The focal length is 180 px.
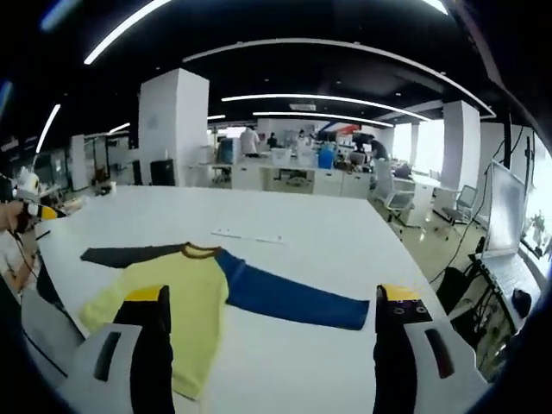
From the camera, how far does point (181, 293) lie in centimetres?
35.9

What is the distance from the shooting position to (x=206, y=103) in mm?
3108

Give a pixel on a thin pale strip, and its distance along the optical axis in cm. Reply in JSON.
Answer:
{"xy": [246, 235], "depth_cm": 65.3}

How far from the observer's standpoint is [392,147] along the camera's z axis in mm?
6398

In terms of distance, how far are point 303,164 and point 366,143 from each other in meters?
2.927

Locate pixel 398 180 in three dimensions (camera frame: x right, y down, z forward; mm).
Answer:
(1734, -376, 2058)

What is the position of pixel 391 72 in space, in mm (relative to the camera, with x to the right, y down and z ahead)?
(2378, -2730, 2297)

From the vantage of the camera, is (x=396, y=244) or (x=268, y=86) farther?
(x=268, y=86)

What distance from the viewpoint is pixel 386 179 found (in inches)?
74.38

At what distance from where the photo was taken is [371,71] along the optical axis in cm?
252.2

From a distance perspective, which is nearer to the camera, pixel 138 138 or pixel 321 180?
pixel 321 180

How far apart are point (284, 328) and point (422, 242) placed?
257.7 cm

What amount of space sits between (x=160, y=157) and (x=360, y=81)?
4537 mm

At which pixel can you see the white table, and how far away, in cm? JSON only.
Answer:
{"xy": [303, 249], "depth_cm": 57.1}

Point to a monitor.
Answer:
(499, 228)

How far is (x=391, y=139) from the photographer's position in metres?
6.425

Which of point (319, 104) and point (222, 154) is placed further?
point (319, 104)

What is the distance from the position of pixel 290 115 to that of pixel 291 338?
24.292 ft

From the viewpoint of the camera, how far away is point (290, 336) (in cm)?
27.8

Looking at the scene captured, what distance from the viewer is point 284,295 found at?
38.2cm
